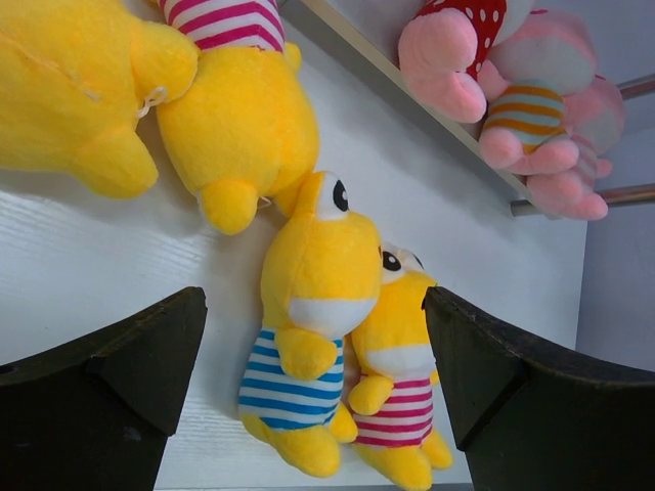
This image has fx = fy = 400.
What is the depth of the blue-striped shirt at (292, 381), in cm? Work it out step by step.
True span ~ 7.0 cm
Opposite edges: (245, 375), (341, 389)
Span in the image = sqrt((341 - 245)**2 + (389 - 375)**2) = 97 px
Depth = focal length * true span / span in the image = 400 * 7.0 / 97 = 28.9 cm
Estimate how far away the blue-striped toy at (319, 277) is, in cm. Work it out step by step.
True span ~ 19.3 cm
Opposite edges: (289, 463), (336, 177)
Span in the image = sqrt((336 - 289)**2 + (463 - 177)**2) = 290 px
Depth = focal length * true span / span in the image = 400 * 19.3 / 290 = 26.6 cm
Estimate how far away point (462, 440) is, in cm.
11.2
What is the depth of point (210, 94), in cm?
22.7
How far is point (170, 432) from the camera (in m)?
0.119
